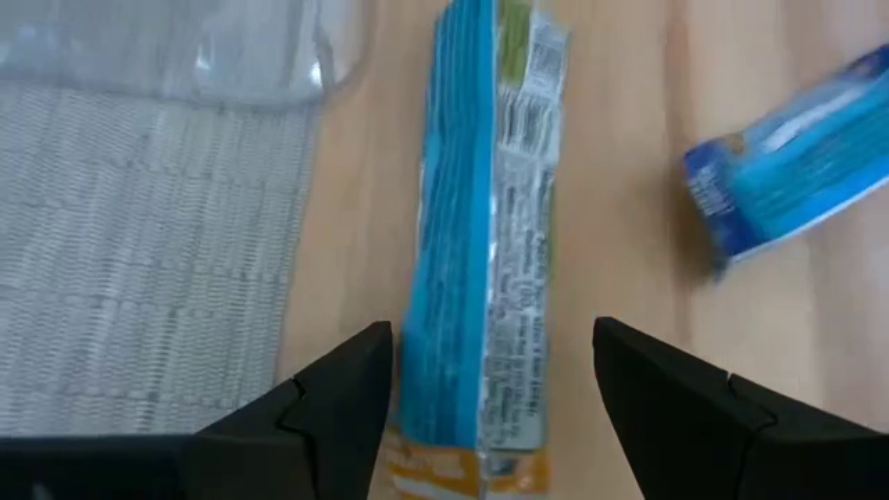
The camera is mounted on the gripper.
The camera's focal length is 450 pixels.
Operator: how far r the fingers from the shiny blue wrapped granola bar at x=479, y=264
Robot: 0.020 m
